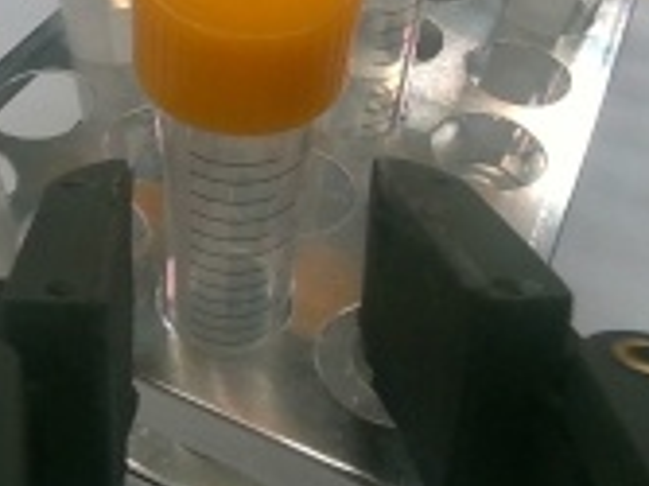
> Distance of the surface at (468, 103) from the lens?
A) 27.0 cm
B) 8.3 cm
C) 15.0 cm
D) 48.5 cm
C) 15.0 cm
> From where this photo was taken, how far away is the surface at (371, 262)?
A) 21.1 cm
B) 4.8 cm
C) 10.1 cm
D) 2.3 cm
C) 10.1 cm
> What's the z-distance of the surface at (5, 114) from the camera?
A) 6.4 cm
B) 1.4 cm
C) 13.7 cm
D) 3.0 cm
C) 13.7 cm
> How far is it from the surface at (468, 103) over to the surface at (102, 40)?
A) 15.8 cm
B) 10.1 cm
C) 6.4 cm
C) 6.4 cm
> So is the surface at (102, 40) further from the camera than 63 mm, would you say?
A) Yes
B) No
A) Yes
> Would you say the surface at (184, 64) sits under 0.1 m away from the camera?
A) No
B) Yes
B) Yes
